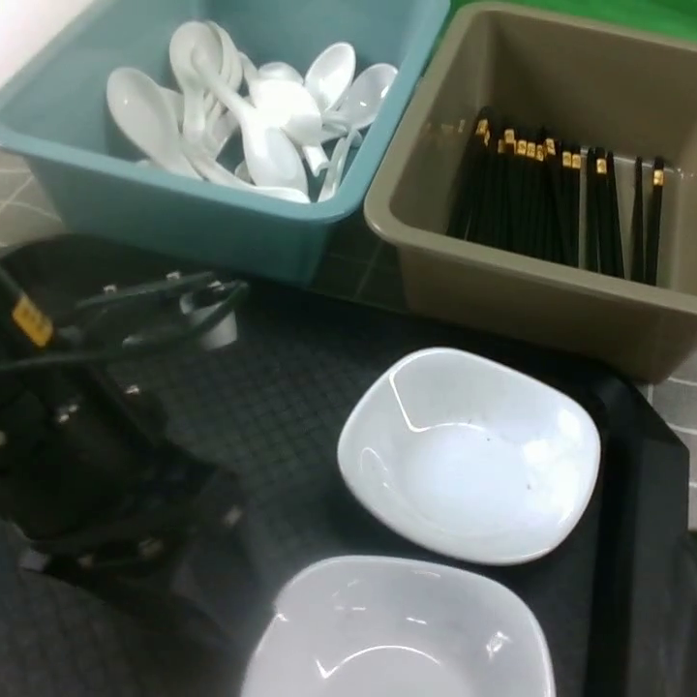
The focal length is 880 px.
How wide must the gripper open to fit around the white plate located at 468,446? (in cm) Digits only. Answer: 12.8
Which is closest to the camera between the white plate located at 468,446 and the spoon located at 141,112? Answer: white plate
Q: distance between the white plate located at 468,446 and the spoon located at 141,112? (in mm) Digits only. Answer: 337
